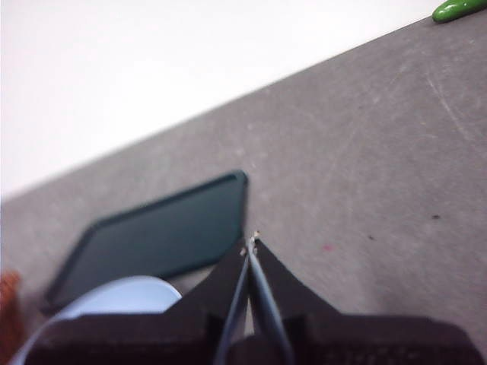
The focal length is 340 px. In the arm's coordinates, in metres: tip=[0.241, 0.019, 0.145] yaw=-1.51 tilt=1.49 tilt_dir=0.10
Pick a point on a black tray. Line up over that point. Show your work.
Black tray: at (156, 236)
Spot straight below the gripper: below the image
Offset right in the image ≈ -0.169 m
Offset up in the image ≈ 0.247 m
Image right, in the arm's axes = (cos(yaw), sin(yaw)) = (cos(-1.51), sin(-1.51)) = (0.061, -0.998)
Image up, in the arm's axes = (-sin(yaw), cos(yaw)) = (0.998, 0.061)
Move = offset right * image right + offset up * image up = -0.169 * (0.061, -0.998) + 0.247 * (0.998, 0.061) = (0.236, 0.184) m
New position = tip + move = (0.241, 0.019) + (0.236, 0.184) = (0.477, 0.203) m
Distance to move = sqrt(0.236^2 + 0.184^2) = 0.299 m
Lined up before moving (within 0.02 m)? 0.299 >= 0.02, so no
